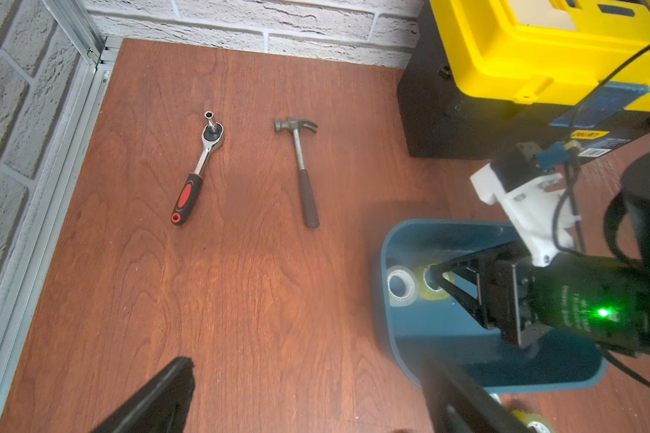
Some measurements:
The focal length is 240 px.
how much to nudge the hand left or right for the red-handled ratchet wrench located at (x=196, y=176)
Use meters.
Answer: 0.151 meters left
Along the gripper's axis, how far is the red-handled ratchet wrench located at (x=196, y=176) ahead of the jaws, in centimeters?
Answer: Approximately 25.3 centimeters
